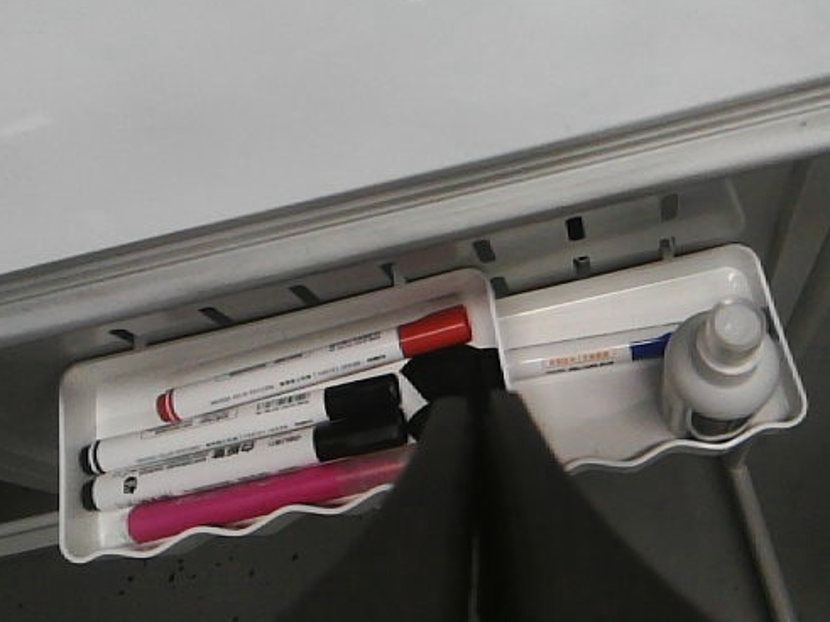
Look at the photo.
What about the white marker tray @ <720, 278>, within 18 cm of the jaw tips? no
